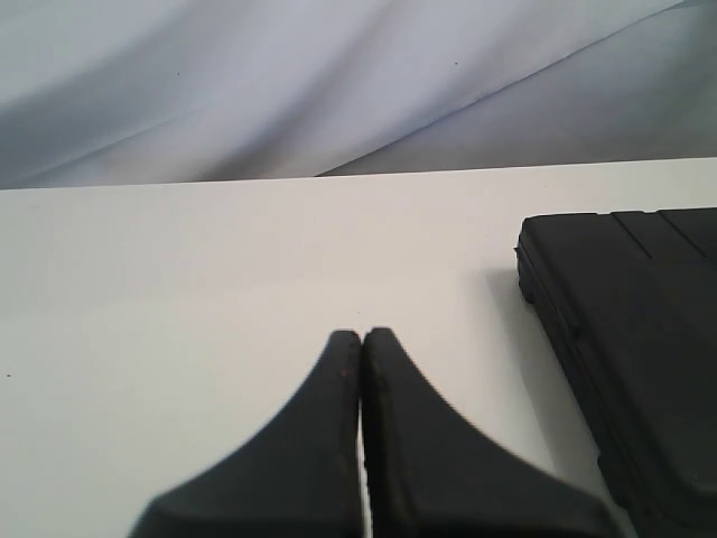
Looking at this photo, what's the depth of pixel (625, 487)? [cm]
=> Its depth is about 28.4 cm.
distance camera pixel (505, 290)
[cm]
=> Looks like 46.7 cm.
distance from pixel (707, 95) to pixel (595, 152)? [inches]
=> Best guess: 7.7 in.
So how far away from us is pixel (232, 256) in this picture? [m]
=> Around 0.538 m.
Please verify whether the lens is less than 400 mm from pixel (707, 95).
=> Nope.
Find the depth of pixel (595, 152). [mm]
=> Depth: 965 mm.
